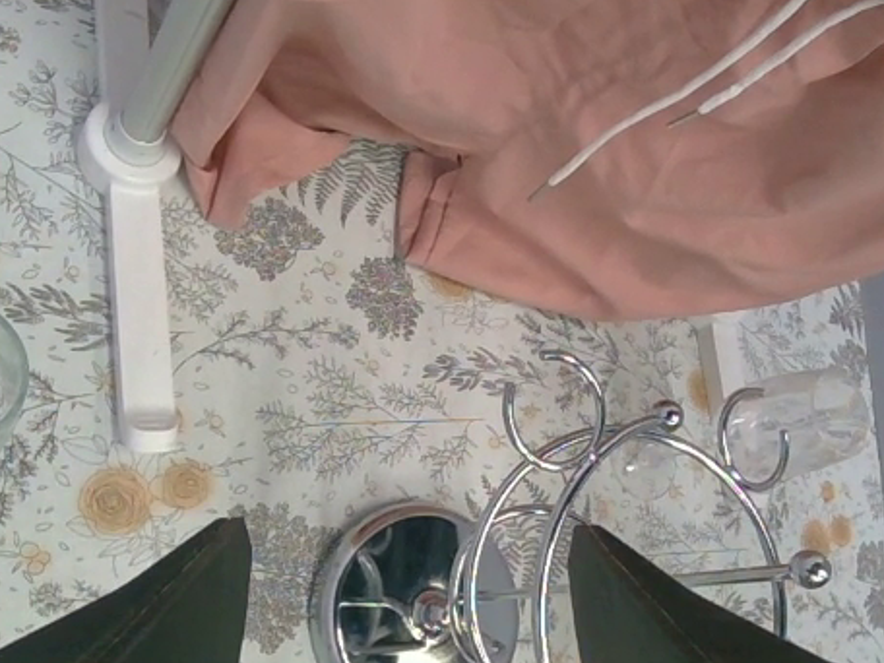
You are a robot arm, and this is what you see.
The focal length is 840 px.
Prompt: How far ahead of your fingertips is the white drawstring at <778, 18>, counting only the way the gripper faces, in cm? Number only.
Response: 28.4

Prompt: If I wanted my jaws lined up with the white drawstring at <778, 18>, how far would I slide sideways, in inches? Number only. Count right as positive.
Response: +6.1

